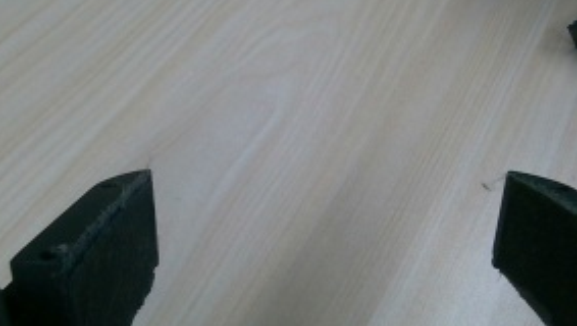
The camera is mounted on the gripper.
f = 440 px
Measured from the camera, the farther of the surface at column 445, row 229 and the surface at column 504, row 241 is the surface at column 445, row 229.
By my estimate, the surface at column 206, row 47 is 225 millimetres from the camera.
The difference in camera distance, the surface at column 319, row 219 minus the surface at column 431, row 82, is -33 millimetres.
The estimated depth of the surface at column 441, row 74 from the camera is 225 millimetres.
